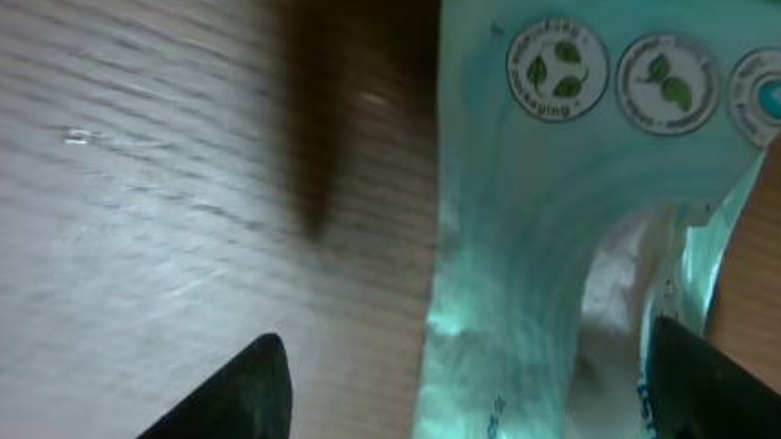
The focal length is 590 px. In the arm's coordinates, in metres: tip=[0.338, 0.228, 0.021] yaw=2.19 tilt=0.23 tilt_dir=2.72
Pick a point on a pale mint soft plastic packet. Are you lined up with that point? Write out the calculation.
Pale mint soft plastic packet: pixel (647, 42)
Going straight down, the gripper lands at: (428, 296)
Offset right in the image ≈ 0.035 m
Offset up in the image ≈ 0.052 m
Image right, in the arm's axes = (cos(yaw), sin(yaw)) = (cos(2.19), sin(2.19)) = (-0.580, 0.814)
Image up, in the arm's axes = (-sin(yaw), cos(yaw)) = (-0.814, -0.580)
Move = offset right × image right + offset up × image up = 0.035 × (-0.580, 0.814) + 0.052 × (-0.814, -0.580) = (-0.063, -0.002) m
Goal = tip + move = (0.338, 0.228) + (-0.063, -0.002) = (0.275, 0.226) m
Length of the move = √((-0.063)² + (-0.002)²) = 0.063 m
Lined up (within 0.02 m)? 0.063 ≥ 0.02, so no
